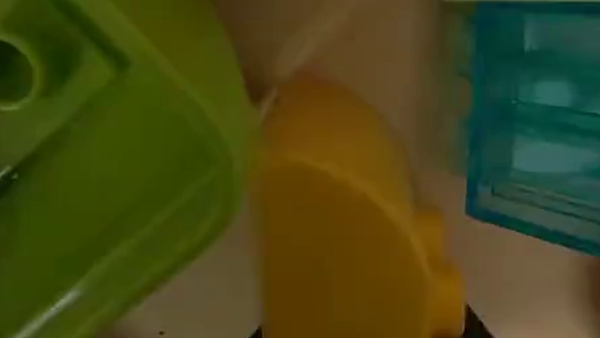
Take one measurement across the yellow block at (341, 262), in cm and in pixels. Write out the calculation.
Physical span ~ 2.3 cm
Opposite edges: (260, 267), (447, 256)
Span in pixels = sqrt((447 - 260)**2 + (267 - 256)**2) = 187 px
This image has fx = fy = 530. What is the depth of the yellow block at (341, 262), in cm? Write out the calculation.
Depth = focal length * physical span / span in pixels = 530 * 2.3 / 187 = 6.5 cm
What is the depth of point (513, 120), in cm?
7.0
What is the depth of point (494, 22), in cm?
6.6
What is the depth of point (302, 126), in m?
0.064
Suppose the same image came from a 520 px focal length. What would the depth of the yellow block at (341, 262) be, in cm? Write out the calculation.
Depth = focal length * physical span / span in pixels = 520 * 2.3 / 187 = 6.4 cm
